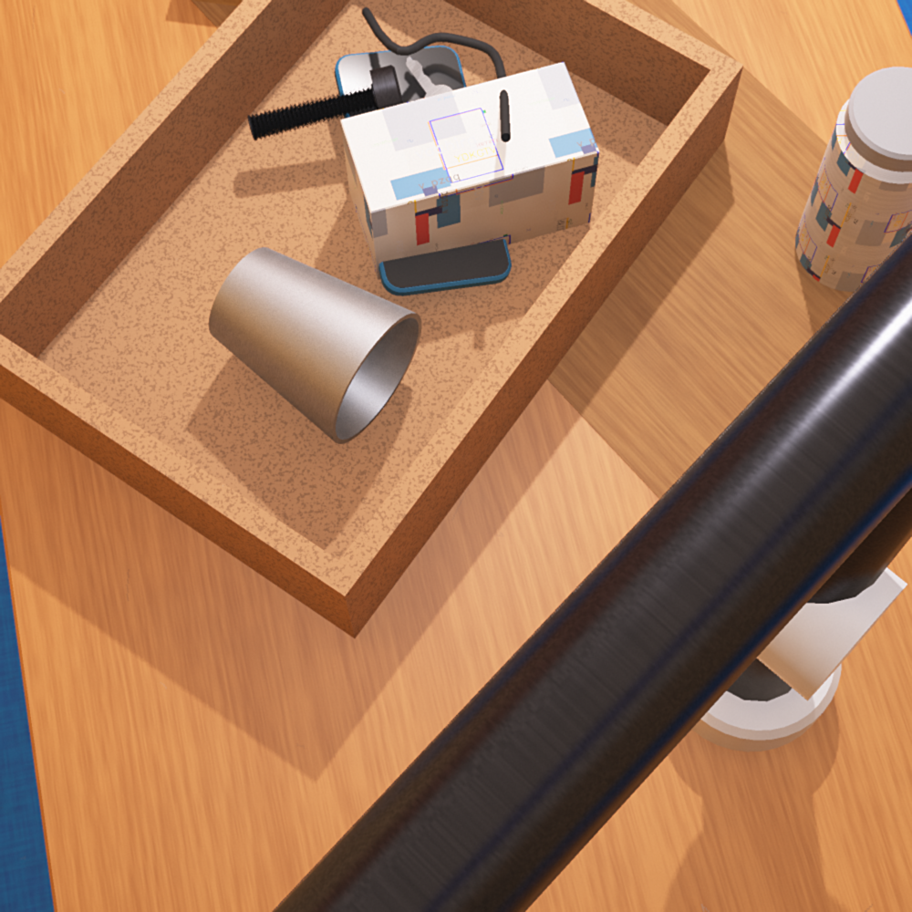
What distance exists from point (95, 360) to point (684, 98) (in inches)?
14.72

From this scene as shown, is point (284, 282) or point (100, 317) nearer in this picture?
point (284, 282)

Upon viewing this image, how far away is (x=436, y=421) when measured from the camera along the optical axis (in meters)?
0.91

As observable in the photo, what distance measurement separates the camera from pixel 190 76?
3.008 ft

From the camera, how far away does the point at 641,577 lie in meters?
0.46

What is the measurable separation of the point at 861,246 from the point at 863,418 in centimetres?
45.3

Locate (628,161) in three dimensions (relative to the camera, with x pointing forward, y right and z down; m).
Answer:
(0.977, 0.104, -0.177)

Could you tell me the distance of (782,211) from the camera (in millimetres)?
966

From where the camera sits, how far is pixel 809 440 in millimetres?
463

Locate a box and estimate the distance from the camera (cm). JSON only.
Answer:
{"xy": [467, 169], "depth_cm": 88.7}

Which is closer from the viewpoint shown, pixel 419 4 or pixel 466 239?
pixel 466 239

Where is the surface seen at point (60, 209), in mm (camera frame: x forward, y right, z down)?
(884, -215, -134)

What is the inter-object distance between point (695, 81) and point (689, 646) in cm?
55.4

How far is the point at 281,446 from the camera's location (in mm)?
908

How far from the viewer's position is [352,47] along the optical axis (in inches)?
39.77

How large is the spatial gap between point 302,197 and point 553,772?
1.931ft

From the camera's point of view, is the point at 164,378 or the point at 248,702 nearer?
the point at 248,702

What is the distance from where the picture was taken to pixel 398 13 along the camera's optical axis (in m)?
1.02

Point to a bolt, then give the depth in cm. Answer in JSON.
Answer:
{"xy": [348, 103], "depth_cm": 94.3}
